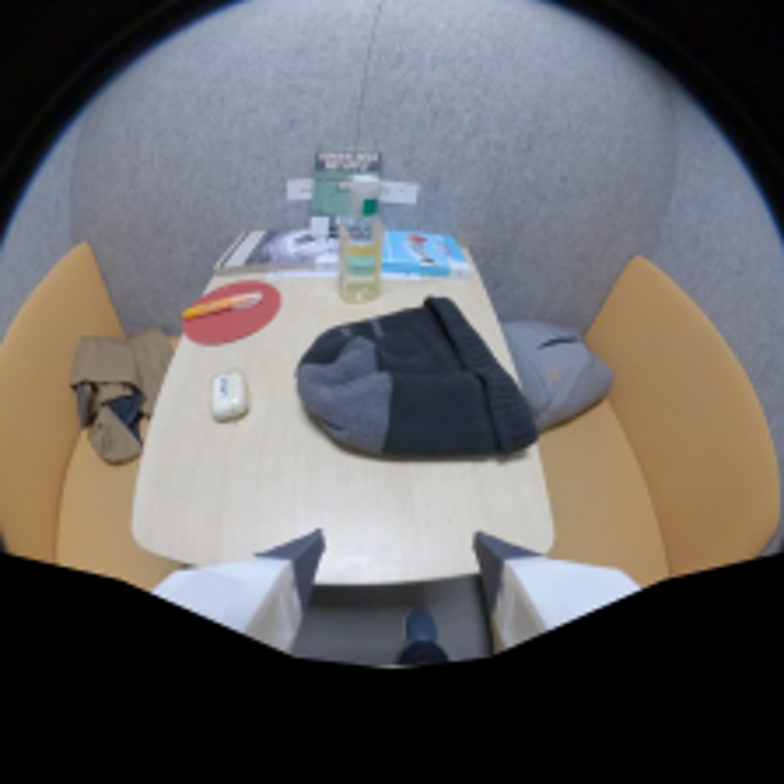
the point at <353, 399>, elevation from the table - 5.0 cm
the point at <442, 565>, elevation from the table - 0.0 cm
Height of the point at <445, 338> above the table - 2.5 cm
